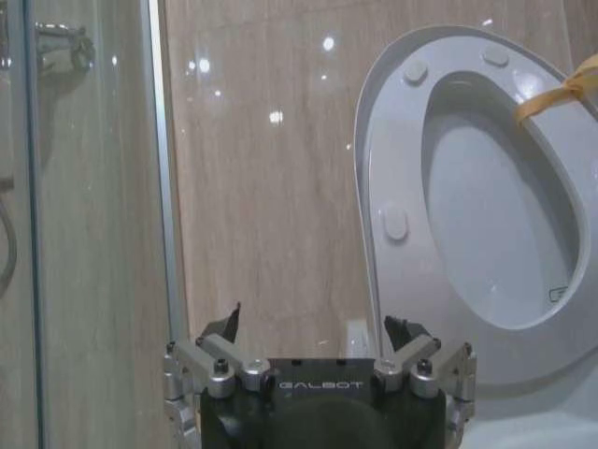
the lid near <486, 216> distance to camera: 473mm
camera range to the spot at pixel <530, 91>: 445mm
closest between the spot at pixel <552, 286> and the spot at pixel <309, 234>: The spot at pixel <552, 286>
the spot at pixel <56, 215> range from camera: 746mm
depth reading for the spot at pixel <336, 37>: 836mm
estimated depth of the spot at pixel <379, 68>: 489mm
